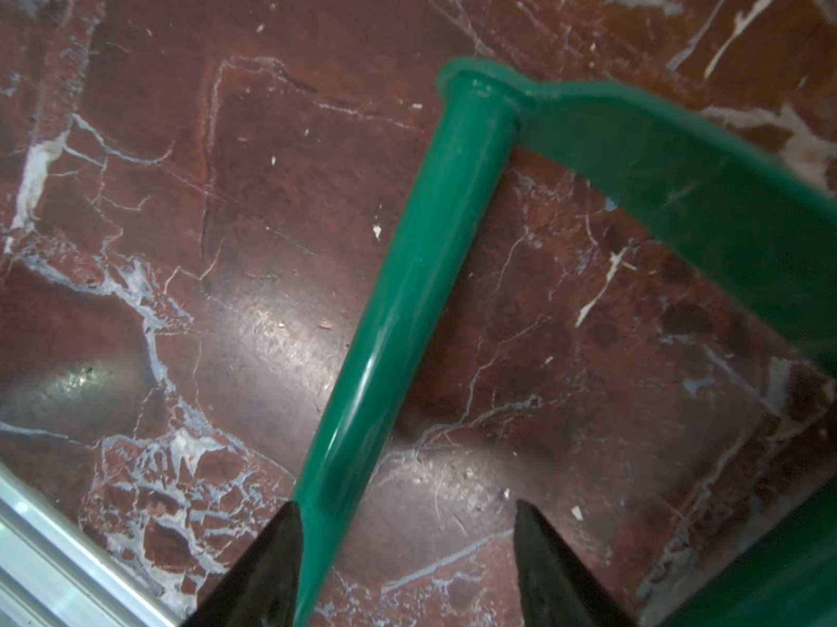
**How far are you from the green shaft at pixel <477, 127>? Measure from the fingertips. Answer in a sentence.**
The fingertips are 3.9 inches from the green shaft at pixel <477, 127>.

